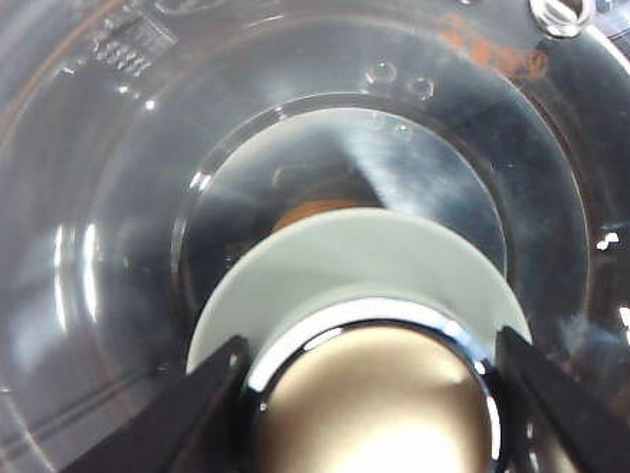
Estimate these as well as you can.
Prompt: Of the two, the spot at pixel (445, 253) and the spot at pixel (564, 294), which one is farther back? Reply in plain English.
Response: The spot at pixel (564, 294) lies farther out.

Prompt: Say the depth of the spot at pixel (337, 135). (Unit: cm) Reply in plain English.
Response: Depth: 25.8 cm.

Prompt: Give me the depth of the spot at pixel (466, 258). (Unit: cm) Reply in plain English.
Response: That's 13.1 cm.

Prompt: From the camera, how far is the spot at pixel (174, 114)? (Unit: cm) Reply in plain English.
Response: About 23.2 cm.

